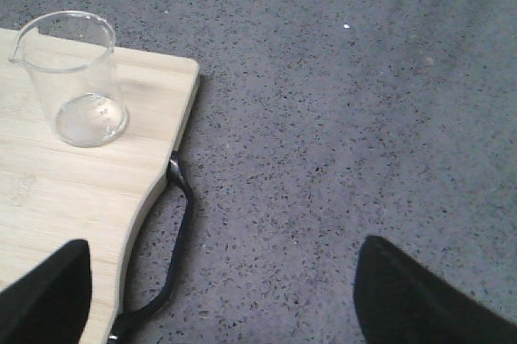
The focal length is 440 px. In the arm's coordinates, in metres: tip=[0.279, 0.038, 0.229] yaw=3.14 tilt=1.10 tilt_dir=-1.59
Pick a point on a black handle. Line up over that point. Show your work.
Black handle: at (128, 321)
Spot straight below the gripper: below the picture
Offset right in the picture ≈ -0.045 m
Offset up in the picture ≈ 0.024 m
Picture right, in the arm's axes = (cos(yaw), sin(yaw)) = (cos(3.14), sin(3.14)) = (-1.000, 0.002)
Picture up, in the arm's axes = (-sin(yaw), cos(yaw)) = (-0.002, -1.000)
Move = offset right · picture right + offset up · picture up = -0.045 · (-1.000, 0.002) + 0.024 · (-0.002, -1.000) = (0.045, -0.024) m
Target = tip + move = (0.279, 0.038) + (0.045, -0.024) = (0.324, 0.014) m
Distance to move = √(0.045² + (-0.024)²) = 0.051 m
Lined up before moving (within 0.02 m)? 0.051 ≥ 0.02, so no
